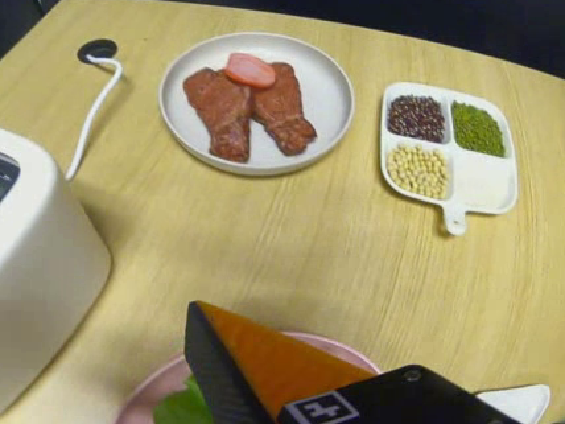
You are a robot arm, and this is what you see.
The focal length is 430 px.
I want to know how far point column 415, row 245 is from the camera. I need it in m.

0.381

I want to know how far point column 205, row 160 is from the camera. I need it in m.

0.391

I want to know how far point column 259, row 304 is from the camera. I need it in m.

0.341

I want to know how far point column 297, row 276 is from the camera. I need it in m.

0.357

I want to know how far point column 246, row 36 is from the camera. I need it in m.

0.470

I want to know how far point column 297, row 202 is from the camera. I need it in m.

0.393

